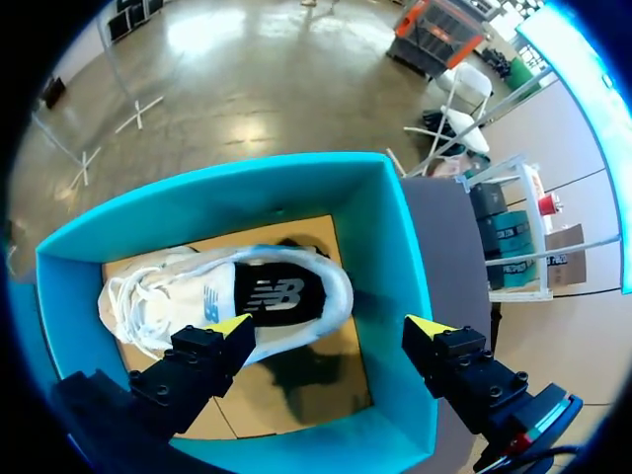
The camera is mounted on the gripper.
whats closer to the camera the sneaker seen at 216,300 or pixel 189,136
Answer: The sneaker seen at 216,300.
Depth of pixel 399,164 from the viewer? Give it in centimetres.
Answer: 133.5 cm.
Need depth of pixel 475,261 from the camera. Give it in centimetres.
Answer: 34.3 cm.
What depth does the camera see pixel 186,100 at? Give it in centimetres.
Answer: 97.1 cm.
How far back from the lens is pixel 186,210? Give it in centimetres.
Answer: 12.9 cm.
